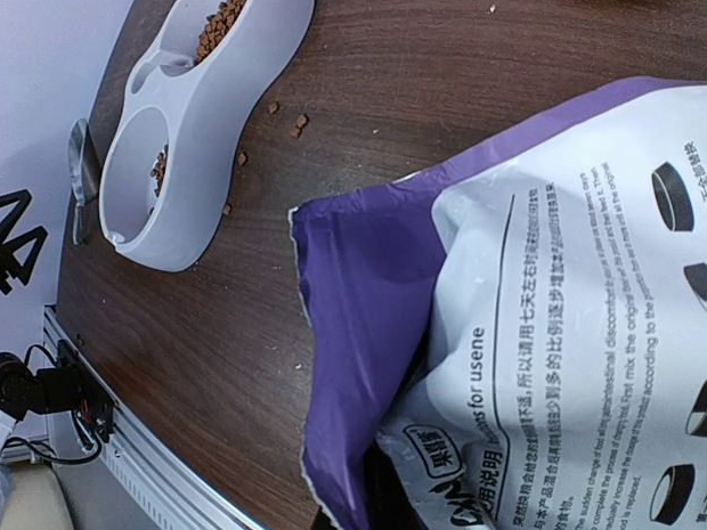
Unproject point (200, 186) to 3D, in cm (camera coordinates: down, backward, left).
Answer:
(-6.0, -27.8, 11.8)

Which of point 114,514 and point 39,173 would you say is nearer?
point 114,514

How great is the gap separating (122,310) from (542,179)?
0.427 m

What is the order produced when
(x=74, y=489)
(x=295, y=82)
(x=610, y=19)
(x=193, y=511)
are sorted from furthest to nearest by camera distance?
1. (x=74, y=489)
2. (x=193, y=511)
3. (x=295, y=82)
4. (x=610, y=19)

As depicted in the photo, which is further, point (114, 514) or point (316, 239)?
point (114, 514)

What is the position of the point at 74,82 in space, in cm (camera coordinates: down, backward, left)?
(-29.2, -46.1, 44.9)

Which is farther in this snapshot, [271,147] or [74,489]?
[74,489]

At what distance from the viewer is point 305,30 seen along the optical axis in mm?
268

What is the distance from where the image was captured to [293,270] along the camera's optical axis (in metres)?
0.259

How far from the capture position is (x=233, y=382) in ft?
0.934

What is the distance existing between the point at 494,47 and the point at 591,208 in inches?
6.37

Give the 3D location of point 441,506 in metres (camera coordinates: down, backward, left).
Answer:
(0.056, -0.076, -0.020)

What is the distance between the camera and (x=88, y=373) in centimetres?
42.5

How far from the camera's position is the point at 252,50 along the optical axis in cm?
25.2

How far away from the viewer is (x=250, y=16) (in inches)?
9.25

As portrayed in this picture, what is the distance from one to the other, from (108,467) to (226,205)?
0.414m

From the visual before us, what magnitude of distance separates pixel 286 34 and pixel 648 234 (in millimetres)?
279

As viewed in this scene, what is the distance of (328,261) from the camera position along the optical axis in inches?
4.14

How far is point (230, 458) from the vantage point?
0.936ft

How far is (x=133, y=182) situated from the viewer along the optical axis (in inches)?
13.50

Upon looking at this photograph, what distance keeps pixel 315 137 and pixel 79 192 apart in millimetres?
358

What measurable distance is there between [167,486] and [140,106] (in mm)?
381

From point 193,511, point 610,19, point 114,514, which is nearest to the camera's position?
point 610,19
